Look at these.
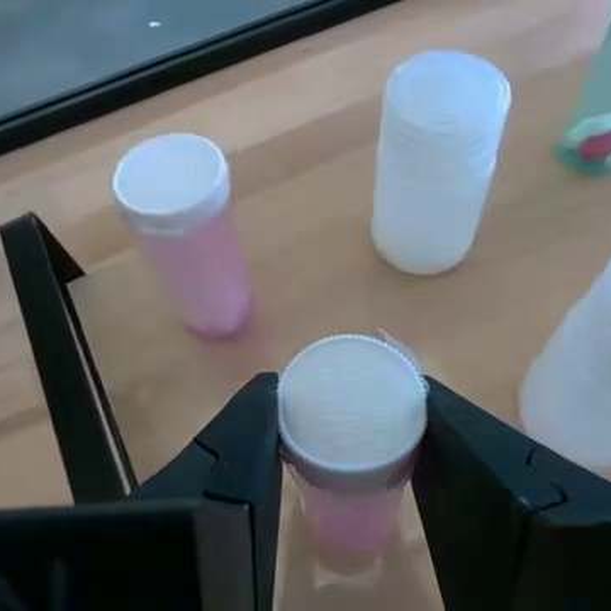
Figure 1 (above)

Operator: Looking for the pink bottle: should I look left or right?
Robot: Left
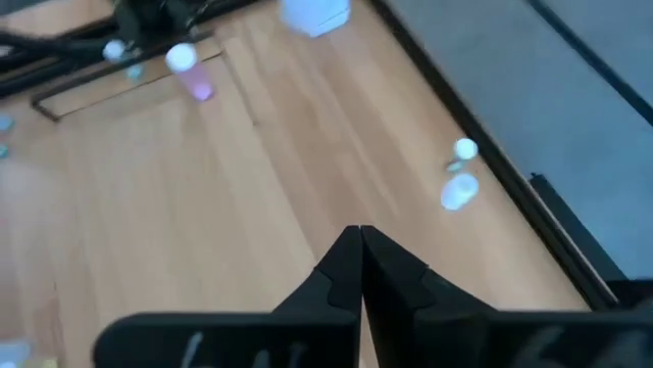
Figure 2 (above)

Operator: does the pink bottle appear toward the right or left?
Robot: Left
